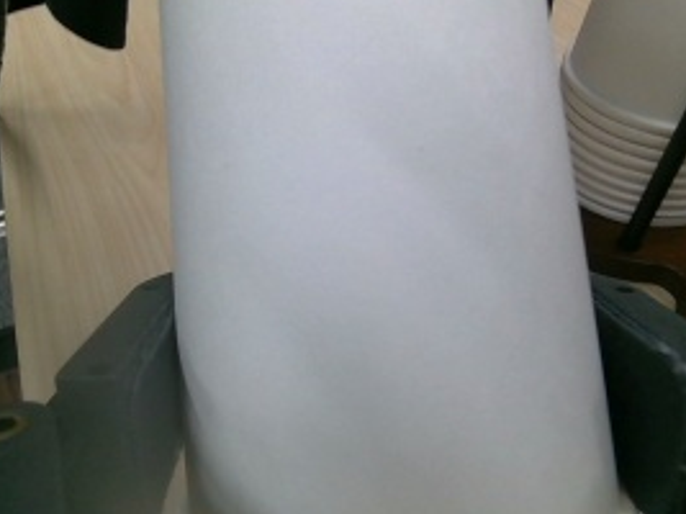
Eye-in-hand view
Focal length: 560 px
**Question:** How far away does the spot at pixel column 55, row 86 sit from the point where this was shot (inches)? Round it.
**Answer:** 13 inches from the camera.

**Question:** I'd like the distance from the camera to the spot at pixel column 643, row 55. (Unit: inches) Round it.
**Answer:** The camera is 7 inches from the spot at pixel column 643, row 55.

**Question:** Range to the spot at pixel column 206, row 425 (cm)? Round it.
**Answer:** About 6 centimeters from the camera.

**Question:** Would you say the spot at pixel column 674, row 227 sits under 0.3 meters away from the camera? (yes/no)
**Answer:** Yes.

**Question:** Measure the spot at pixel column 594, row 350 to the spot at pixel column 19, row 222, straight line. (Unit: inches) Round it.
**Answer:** roughly 10 inches

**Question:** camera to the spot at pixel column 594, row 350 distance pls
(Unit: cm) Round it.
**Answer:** That's 6 centimeters.

